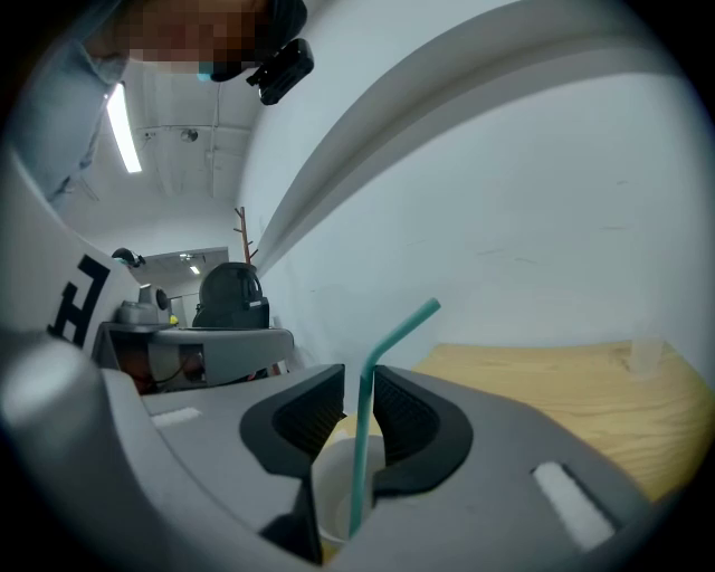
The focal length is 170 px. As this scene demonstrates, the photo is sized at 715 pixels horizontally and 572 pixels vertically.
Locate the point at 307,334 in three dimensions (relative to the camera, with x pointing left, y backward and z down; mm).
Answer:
(363, -1134, 368)

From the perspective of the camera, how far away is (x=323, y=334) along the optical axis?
95.6 cm

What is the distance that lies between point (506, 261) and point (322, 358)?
1067mm

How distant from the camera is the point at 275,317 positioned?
1717mm

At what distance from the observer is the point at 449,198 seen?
370 millimetres

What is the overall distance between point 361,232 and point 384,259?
14.3 centimetres

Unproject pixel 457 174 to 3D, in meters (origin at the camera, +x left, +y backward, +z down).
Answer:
(-0.243, -0.341, -0.266)

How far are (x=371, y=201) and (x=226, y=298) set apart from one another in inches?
23.87

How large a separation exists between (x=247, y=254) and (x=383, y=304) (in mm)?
973

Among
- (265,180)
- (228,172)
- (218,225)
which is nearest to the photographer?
(265,180)

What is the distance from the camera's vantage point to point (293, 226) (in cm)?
102.7

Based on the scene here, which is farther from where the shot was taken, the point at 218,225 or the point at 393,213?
the point at 218,225

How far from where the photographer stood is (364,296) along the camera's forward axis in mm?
653

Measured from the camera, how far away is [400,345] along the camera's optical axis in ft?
1.84

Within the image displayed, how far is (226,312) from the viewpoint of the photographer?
47.3cm

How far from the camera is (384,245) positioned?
1.779ft

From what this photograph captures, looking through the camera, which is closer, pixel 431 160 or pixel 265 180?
pixel 431 160

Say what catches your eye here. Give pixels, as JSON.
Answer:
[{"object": "cup", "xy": [336, 493]}, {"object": "straw", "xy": [360, 448]}]
